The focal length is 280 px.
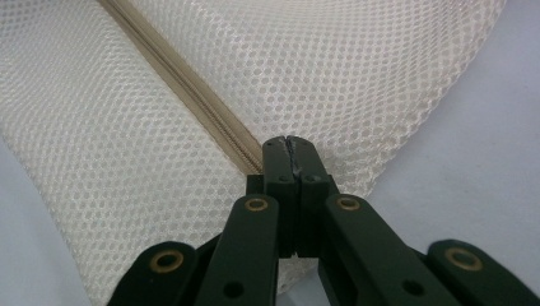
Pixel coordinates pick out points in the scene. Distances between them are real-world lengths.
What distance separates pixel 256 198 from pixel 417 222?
0.219ft

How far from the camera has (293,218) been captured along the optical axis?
7.7cm

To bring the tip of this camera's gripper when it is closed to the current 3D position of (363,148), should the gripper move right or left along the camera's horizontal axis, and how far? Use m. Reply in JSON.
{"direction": "right", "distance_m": 0.023}

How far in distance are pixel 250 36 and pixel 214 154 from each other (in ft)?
0.18

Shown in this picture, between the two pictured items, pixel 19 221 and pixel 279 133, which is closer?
pixel 279 133

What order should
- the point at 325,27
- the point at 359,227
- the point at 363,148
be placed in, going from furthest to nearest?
the point at 325,27 → the point at 363,148 → the point at 359,227

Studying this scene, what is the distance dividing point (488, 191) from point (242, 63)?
10.7cm

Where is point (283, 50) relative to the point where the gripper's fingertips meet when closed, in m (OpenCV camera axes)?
(-0.003, -0.052, 0.004)

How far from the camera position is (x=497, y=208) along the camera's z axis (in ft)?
0.33

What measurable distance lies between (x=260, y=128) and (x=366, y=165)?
0.04 m

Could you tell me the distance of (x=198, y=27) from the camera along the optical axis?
0.12 metres

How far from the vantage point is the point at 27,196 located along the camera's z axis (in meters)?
0.13

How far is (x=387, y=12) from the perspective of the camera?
4.91 inches

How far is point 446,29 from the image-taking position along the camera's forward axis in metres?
0.10

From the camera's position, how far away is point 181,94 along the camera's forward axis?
0.397 ft

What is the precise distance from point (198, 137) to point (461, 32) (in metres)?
0.10

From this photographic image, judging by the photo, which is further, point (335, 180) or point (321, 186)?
point (335, 180)

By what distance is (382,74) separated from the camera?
0.11 metres

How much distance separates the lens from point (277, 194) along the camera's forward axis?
0.250ft

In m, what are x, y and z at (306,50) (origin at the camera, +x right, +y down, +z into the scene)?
(0.016, -0.043, 0.116)

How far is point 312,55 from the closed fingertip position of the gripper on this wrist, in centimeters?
5.0

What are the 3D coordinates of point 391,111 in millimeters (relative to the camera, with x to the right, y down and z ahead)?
(43, -15, 96)

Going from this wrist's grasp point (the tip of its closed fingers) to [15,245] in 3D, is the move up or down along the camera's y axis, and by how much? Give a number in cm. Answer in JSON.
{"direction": "down", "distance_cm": 3.2}

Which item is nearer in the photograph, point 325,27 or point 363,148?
point 363,148

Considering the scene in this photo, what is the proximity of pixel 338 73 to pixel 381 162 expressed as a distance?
0.04 m

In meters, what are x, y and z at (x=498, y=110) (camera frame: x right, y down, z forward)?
(0.097, -0.018, 0.116)

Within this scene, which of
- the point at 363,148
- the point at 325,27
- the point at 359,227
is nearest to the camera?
the point at 359,227
